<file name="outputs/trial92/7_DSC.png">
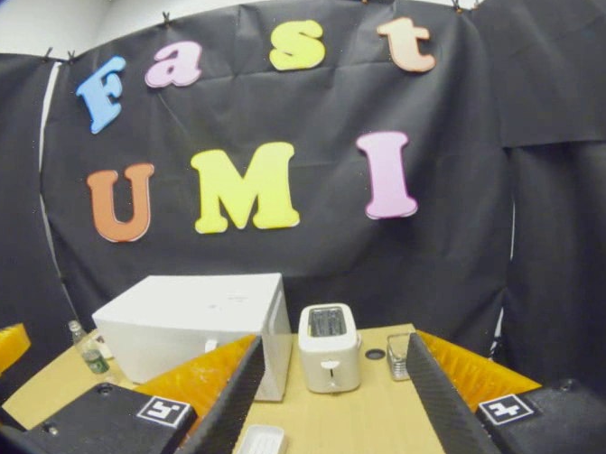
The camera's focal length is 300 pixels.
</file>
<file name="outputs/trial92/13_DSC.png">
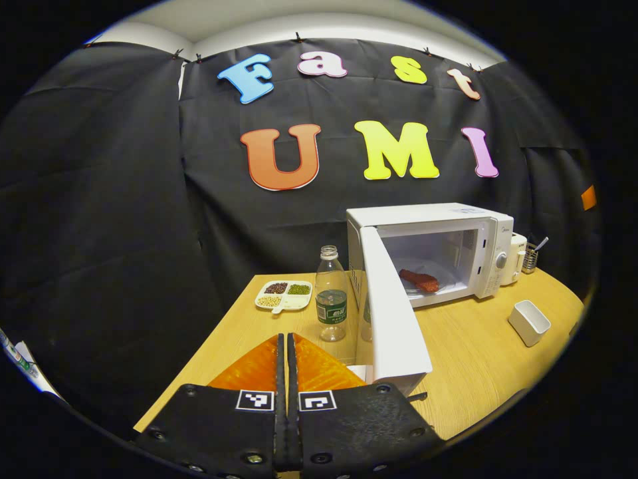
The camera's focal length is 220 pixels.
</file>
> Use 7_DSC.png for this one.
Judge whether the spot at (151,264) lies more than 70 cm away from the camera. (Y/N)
Y
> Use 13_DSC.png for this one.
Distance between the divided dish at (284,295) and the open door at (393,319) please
approximately 47.2 cm
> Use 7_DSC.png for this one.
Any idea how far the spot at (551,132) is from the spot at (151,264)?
approximately 143.8 cm
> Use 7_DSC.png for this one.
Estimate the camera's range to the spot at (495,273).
approximately 91.0 cm
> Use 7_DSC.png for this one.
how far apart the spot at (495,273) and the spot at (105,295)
approximately 158.4 cm
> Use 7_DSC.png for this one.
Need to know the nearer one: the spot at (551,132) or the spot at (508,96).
the spot at (551,132)
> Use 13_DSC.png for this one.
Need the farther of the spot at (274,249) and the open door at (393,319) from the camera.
the spot at (274,249)
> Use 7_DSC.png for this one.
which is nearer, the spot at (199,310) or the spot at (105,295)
the spot at (199,310)
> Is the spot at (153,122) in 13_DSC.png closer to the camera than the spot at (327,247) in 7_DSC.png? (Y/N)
Y
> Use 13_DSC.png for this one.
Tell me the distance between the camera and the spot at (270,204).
approximately 74.8 cm
